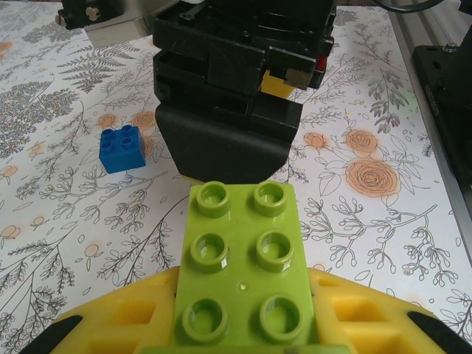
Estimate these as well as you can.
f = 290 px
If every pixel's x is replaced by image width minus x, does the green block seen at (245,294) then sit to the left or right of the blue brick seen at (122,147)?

left

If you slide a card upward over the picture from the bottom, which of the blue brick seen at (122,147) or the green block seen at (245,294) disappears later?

the blue brick

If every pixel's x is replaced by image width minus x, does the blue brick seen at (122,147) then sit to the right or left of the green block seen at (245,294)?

right

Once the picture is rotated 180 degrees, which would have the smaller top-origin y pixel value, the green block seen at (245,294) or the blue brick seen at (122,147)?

the green block

